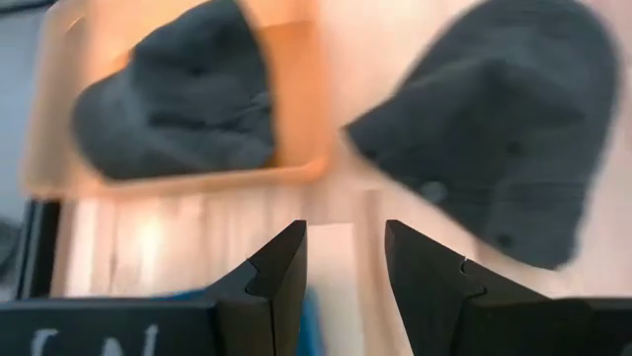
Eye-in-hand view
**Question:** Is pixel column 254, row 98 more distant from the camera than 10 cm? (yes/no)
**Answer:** yes

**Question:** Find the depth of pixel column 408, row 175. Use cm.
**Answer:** 26.2

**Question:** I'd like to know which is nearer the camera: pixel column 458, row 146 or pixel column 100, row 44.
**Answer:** pixel column 458, row 146

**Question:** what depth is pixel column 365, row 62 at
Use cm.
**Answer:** 30.6

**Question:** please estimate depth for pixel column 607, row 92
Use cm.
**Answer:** 23.4

